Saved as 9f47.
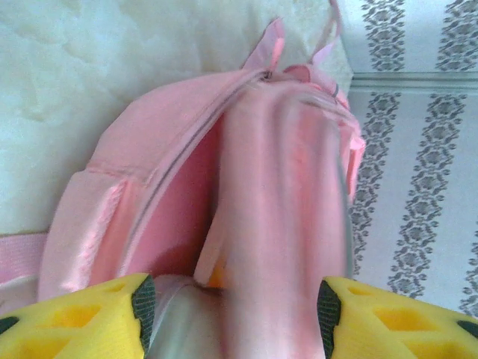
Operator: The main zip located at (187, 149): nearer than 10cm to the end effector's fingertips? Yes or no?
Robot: Yes.
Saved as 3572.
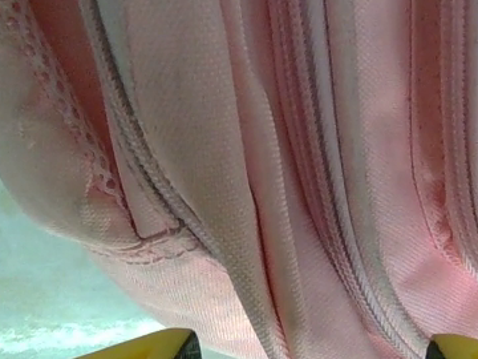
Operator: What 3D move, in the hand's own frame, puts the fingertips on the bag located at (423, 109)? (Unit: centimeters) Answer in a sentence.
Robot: The arm brings its fingertips to the bag located at (423, 109) by translating the gripper 2.2cm to the right, 3.7cm up and 2.9cm forward.
